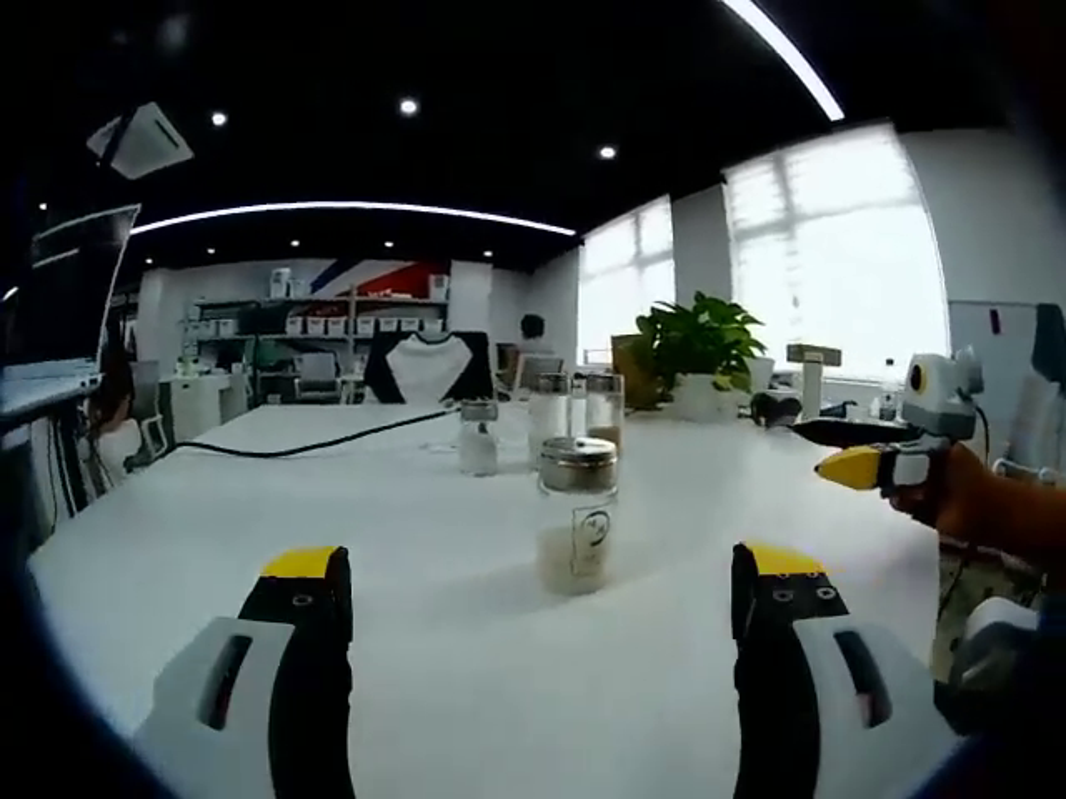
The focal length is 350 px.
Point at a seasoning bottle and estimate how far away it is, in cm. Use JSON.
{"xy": [578, 466], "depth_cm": 17.7}
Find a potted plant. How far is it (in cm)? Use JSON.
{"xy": [697, 348], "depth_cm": 88.6}
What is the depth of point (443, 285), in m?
4.905
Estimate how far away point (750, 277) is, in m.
2.255
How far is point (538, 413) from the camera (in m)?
0.426
